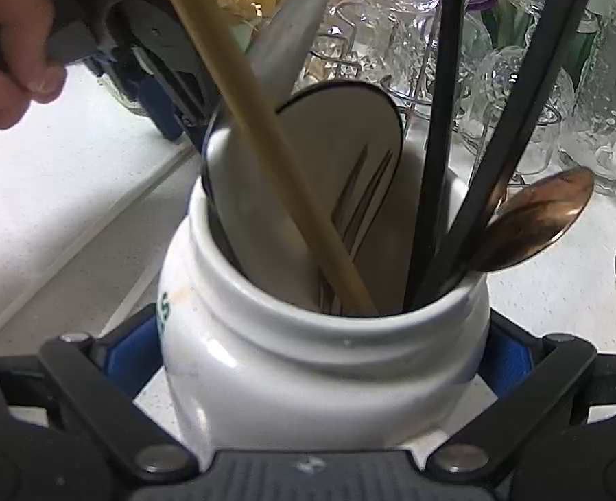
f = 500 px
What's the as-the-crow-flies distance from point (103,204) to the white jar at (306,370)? 9.2 in
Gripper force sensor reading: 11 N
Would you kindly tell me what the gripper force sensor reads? 11 N
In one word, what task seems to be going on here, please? Grasping
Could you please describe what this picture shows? A gripper is positioned around a white ceramic jar full of utensils on a pale countertop, with clear glassware in the background and a hand at the upper left.
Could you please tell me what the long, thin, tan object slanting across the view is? A stick-like utensil handle
